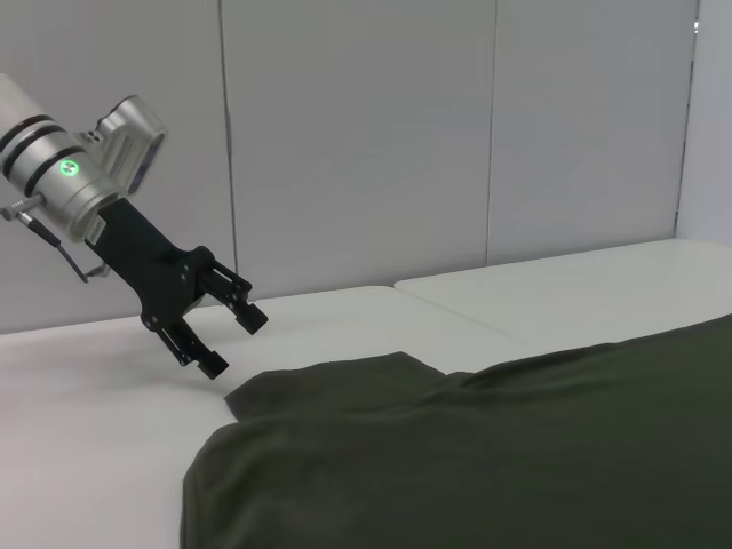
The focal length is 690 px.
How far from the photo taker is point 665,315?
79.7cm

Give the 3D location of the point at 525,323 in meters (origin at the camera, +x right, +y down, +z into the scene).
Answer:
(0.171, 0.053, 0.777)

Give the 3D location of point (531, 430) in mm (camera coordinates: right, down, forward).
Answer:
(115, 112, 505)

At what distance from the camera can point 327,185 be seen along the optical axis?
902mm

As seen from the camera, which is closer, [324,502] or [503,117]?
[324,502]

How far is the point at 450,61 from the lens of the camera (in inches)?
37.20

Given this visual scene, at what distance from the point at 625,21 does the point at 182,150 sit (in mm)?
705

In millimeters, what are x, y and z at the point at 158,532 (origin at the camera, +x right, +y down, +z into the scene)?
(-124, 149, 406)

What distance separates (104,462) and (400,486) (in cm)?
21.0

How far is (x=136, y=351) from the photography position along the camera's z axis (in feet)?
2.291

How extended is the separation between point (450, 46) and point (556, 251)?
37.9cm

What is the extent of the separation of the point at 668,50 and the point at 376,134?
0.541 m

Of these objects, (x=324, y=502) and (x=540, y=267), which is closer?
(x=324, y=502)

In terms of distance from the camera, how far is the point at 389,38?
35.25 inches

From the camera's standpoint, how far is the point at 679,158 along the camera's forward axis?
119.4 cm

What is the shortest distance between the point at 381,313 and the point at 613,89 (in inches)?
22.31

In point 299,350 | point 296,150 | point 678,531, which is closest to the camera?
point 678,531

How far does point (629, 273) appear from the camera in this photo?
0.994 metres

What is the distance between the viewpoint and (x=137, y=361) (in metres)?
0.673

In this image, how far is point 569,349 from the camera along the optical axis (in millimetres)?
689

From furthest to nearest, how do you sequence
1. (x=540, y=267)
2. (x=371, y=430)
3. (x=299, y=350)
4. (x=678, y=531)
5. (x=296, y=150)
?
(x=540, y=267) > (x=296, y=150) > (x=299, y=350) > (x=371, y=430) > (x=678, y=531)

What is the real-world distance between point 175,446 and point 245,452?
6.8 centimetres

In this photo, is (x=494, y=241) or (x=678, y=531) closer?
(x=678, y=531)
